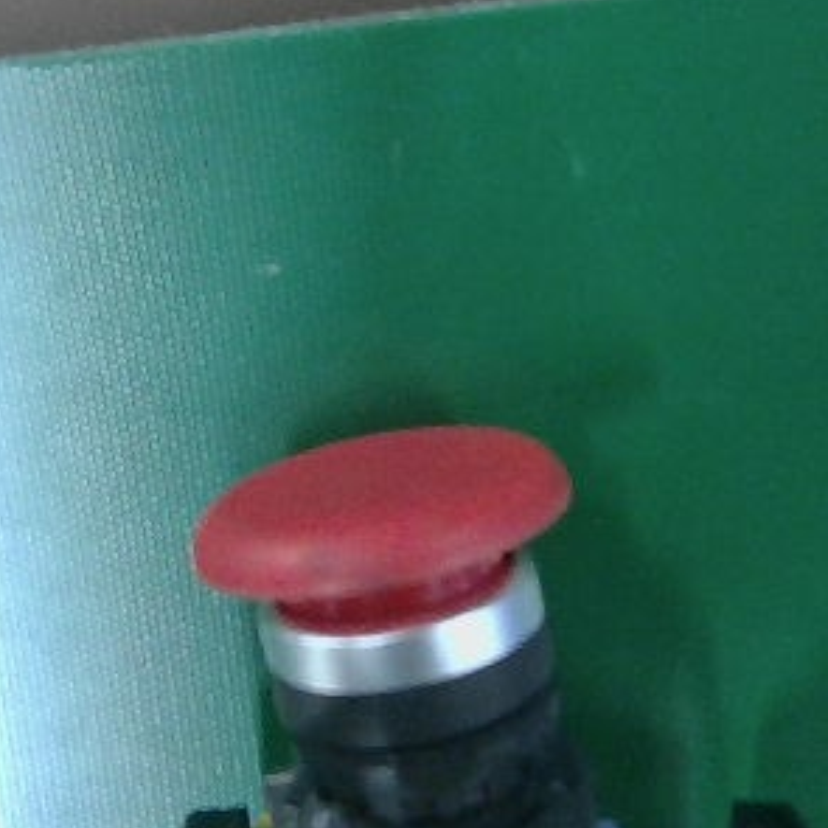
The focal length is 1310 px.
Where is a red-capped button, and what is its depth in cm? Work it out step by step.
Pixel: (360, 531)
Opposite edges: (198, 561), (568, 495)
Apparent size = √((568 - 198)² + (561 - 495)²) = 376 px
Physical size ≈ 3.8 cm
Distance from the camera = focal length · physical size / apparent size = 1310 · 3.8 / 376 = 13.2 cm
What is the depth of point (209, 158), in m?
0.148
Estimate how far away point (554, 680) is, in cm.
13.7
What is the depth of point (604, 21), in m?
0.142
